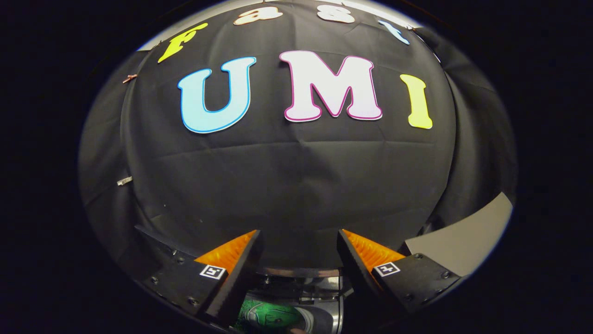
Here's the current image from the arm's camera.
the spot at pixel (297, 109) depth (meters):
0.421
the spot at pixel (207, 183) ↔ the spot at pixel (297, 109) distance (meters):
0.419
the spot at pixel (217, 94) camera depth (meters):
0.378
